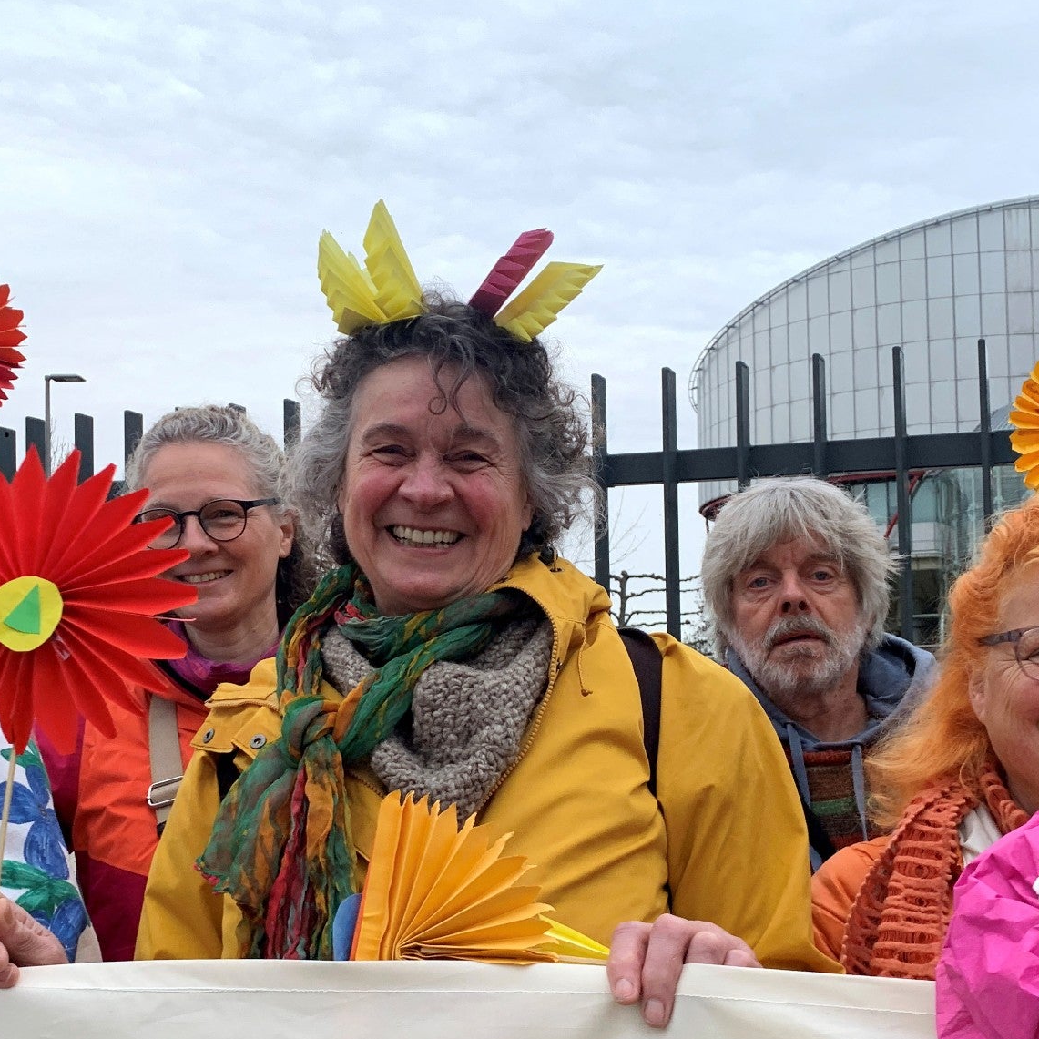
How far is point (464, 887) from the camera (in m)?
1.437
